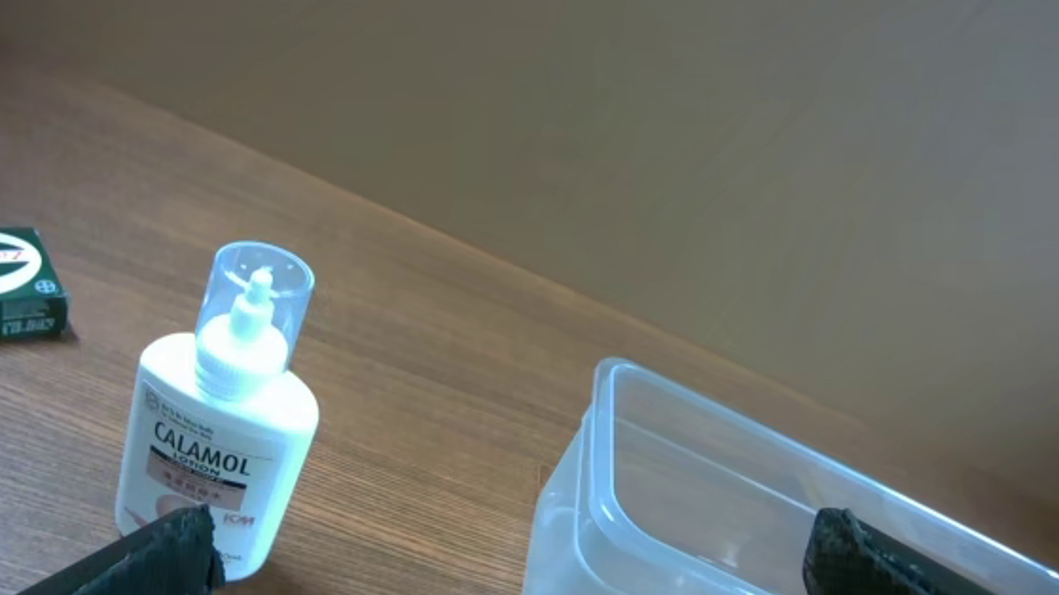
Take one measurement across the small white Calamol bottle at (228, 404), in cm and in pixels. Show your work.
Real size ~ 5.8 cm
Endpoints: (139, 372), (314, 435)
Size in pixels = sqrt((314 - 139)**2 + (435 - 372)**2) = 186 px
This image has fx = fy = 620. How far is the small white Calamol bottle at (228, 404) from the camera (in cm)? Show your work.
Distance = focal length * real size / size in pixels = 620 * 5.8 / 186 = 19.3 cm
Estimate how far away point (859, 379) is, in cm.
68.7
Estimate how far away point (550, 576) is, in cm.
26.5
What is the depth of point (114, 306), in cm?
34.0
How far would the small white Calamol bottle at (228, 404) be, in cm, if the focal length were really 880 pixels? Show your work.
Distance = focal length * real size / size in pixels = 880 * 5.8 / 186 = 27.4 cm
